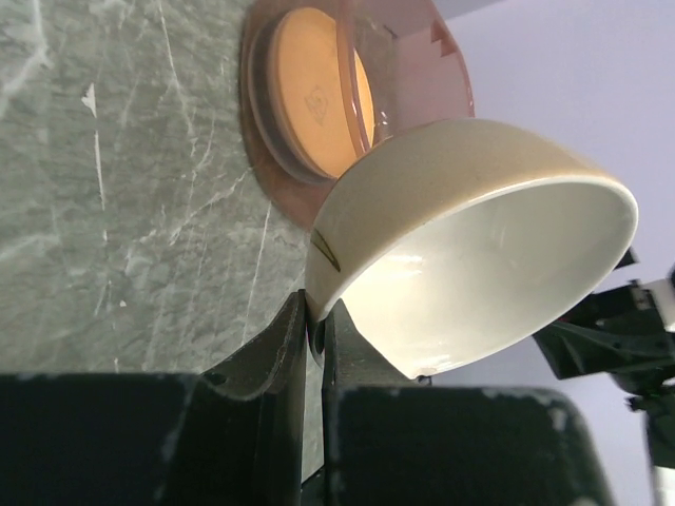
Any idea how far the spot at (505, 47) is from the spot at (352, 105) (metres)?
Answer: 0.563 meters
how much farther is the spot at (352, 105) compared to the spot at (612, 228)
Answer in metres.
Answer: 0.204 meters
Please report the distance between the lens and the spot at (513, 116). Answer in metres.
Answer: 0.753 meters
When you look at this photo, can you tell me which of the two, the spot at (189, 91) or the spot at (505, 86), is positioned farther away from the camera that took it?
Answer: the spot at (505, 86)
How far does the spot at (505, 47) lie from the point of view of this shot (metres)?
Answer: 0.750 meters
